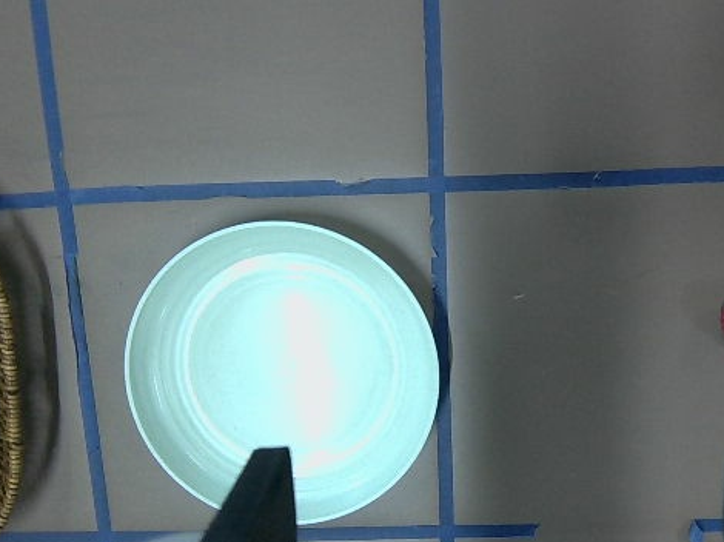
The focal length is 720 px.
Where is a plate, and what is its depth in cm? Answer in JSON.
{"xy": [278, 333], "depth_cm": 46.3}
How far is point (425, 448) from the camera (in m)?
0.482
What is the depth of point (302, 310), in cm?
45.9
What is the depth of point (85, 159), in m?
0.447
